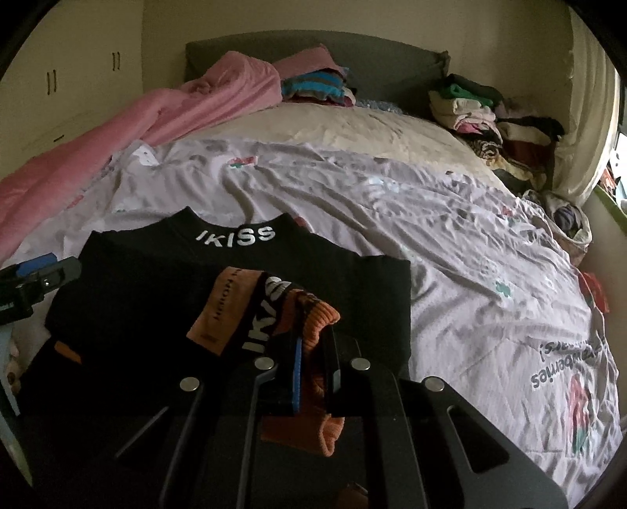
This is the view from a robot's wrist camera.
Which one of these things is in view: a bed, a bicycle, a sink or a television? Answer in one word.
Bed
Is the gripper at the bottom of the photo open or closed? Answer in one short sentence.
The gripper is open, with a gap between its fingers.
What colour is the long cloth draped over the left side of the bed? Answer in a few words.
Pink
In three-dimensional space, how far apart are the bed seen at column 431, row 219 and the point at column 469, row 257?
8.7 centimetres
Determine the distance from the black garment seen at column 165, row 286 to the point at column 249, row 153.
40.1 centimetres
